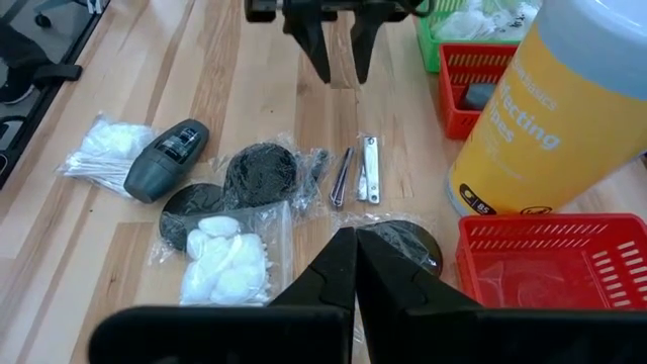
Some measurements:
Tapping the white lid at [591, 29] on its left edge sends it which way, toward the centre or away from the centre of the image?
away from the centre

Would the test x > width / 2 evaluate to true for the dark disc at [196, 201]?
no

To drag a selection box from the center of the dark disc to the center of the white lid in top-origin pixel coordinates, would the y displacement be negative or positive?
negative

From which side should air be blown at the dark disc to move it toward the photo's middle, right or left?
left

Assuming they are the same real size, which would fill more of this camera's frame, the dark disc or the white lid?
the white lid

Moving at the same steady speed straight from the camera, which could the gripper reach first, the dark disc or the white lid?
the white lid

